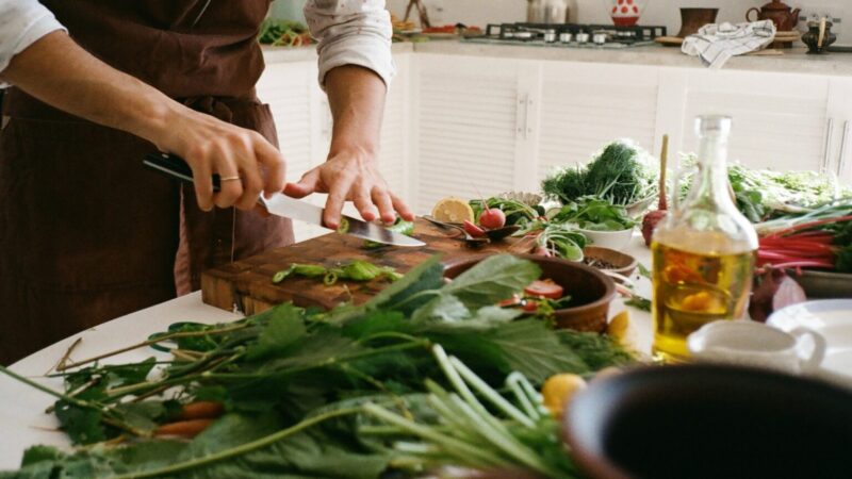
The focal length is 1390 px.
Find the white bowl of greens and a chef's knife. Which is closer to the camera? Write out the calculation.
White bowl of greens: at (597, 221), depth ≈ 183.6 cm
Chef's knife: at (288, 204), depth ≈ 162.5 cm
Compare the depths: 162.5 < 183.6
Answer: chef's knife
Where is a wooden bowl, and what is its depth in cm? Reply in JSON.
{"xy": [572, 282], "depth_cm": 140.7}
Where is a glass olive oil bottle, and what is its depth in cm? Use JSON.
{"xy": [702, 250], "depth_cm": 134.6}
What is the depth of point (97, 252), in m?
1.923
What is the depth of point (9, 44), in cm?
160.8
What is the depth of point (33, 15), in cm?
161.4
